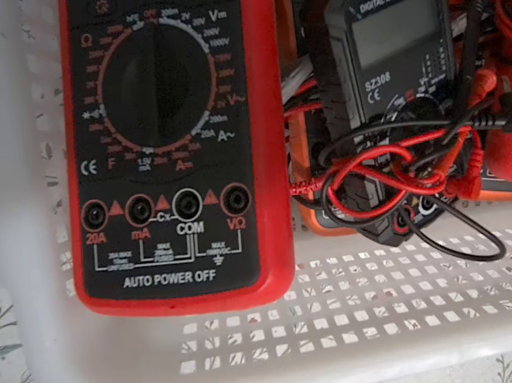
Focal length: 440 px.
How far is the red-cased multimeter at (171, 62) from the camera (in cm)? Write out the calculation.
Real span ≈ 8.4 cm
Opposite edges: (64, 70), (277, 55)
Span in the image = √((277 − 64)² + (70 − 55)²) = 214 px
Depth = focal length × real span / span in the image = 440 × 8.4 / 214 = 17.3 cm
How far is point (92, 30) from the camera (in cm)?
17.1
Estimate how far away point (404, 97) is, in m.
0.20
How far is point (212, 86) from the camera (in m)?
0.16
